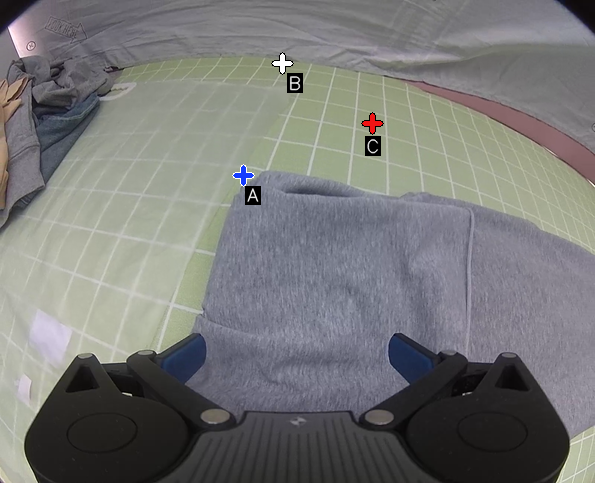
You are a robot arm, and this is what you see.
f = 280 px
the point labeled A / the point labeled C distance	18 centimetres
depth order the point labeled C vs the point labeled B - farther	the point labeled B
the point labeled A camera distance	25 centimetres
